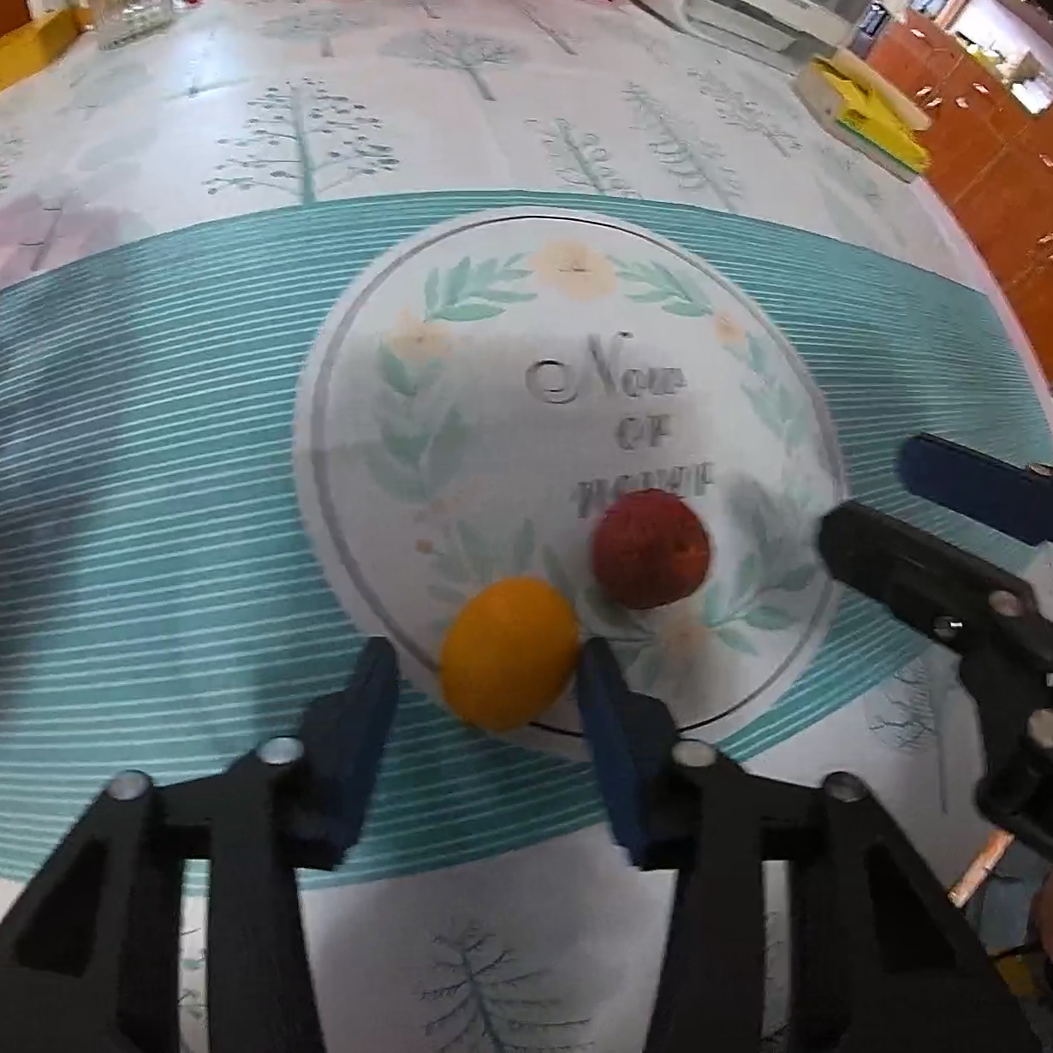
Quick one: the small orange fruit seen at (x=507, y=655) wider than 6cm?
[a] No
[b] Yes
a
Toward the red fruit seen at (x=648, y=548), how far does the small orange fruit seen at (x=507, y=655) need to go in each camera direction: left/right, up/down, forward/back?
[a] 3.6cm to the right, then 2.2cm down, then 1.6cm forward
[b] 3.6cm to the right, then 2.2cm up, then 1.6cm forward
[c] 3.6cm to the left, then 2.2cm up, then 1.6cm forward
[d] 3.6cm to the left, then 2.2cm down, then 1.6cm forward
b
